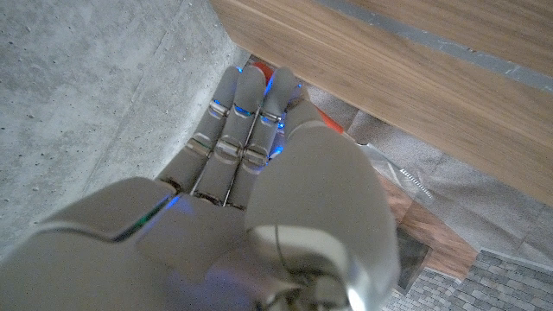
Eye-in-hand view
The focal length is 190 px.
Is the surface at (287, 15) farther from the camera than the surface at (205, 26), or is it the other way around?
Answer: surface at (205, 26)
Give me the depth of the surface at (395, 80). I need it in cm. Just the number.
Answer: 32.3
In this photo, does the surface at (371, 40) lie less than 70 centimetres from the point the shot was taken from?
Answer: Yes
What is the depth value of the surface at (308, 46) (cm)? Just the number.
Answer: 37.2
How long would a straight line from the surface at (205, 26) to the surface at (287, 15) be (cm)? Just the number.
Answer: 23.1
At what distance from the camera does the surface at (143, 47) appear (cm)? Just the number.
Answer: 35.8
